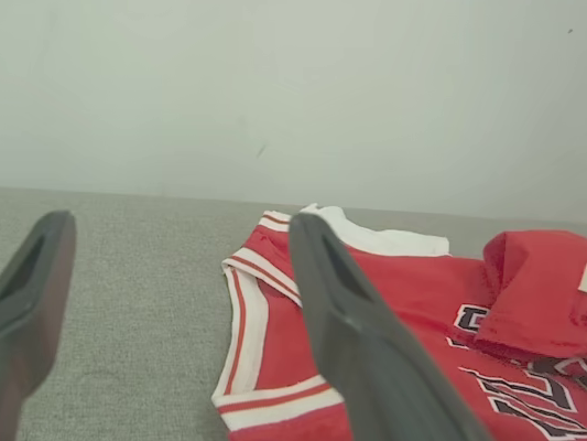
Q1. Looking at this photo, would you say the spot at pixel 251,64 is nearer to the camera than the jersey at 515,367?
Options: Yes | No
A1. No

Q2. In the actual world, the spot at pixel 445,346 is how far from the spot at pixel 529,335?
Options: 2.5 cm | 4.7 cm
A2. 4.7 cm

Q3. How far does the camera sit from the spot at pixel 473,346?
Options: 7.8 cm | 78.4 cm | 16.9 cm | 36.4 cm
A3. 36.4 cm

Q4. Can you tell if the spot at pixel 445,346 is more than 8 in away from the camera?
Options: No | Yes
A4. Yes

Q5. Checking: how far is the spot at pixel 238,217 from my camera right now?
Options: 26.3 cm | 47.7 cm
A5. 47.7 cm

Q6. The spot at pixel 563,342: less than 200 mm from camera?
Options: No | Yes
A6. No

